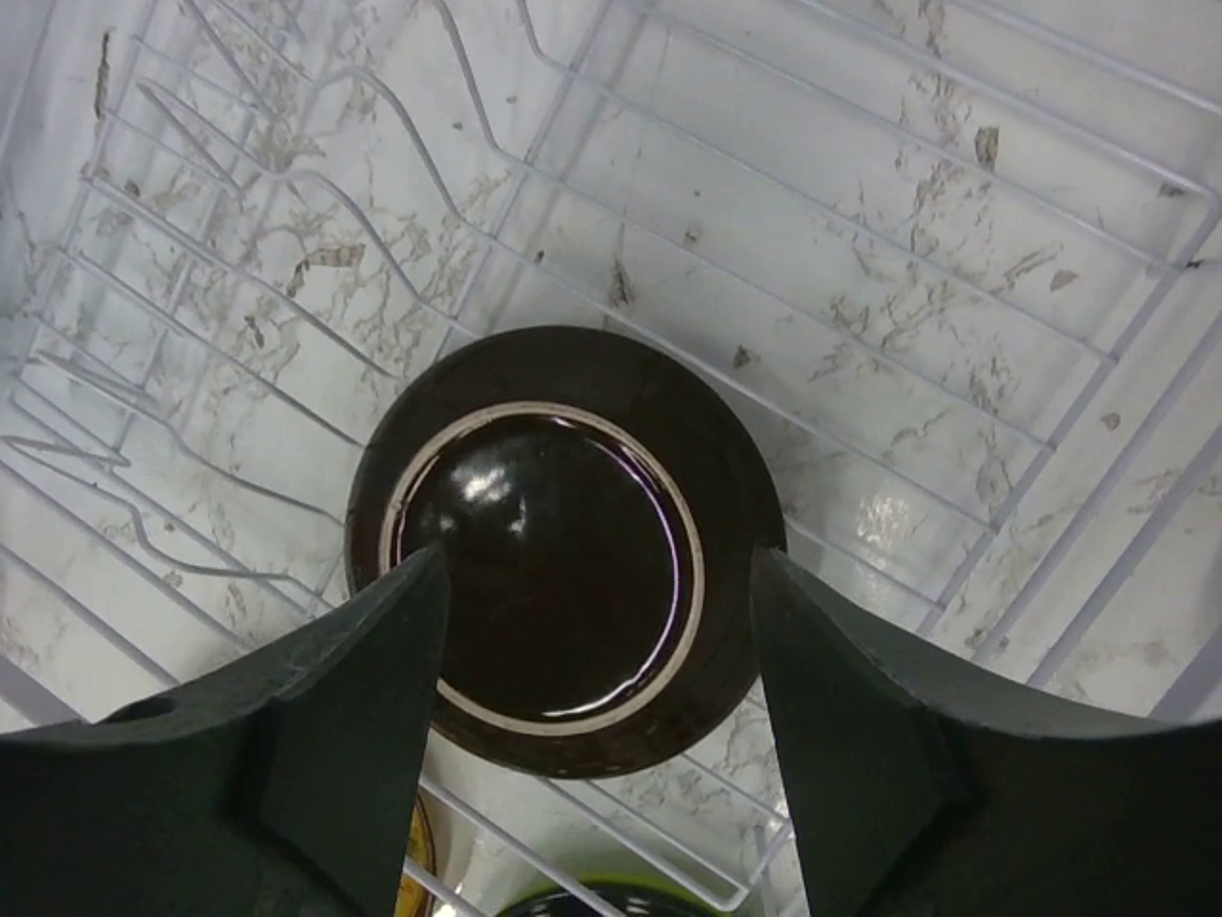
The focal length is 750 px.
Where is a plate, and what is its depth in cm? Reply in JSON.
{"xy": [596, 495], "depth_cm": 23.5}
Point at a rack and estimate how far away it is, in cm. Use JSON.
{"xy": [625, 199], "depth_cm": 26.8}
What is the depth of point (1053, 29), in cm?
22.9
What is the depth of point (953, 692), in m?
0.077
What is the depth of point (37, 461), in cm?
35.2
